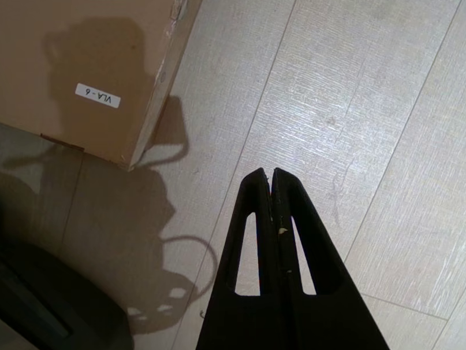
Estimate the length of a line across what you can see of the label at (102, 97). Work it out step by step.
Actual size ≈ 4.1 cm
Edge pixels: (75, 88), (119, 103)
Size in the image = √((119 - 75)² + (103 - 88)²) = 46 px
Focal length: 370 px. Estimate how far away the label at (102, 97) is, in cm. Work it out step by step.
Depth = focal length · actual size / size in the image = 370 · 4.1 / 46 = 33.0 cm
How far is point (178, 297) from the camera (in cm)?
55.2
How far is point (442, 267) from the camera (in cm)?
54.5
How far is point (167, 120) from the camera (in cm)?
48.1
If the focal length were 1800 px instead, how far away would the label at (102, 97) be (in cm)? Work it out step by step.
Depth = focal length · actual size / size in the image = 1800 · 4.1 / 46 = 160.4 cm
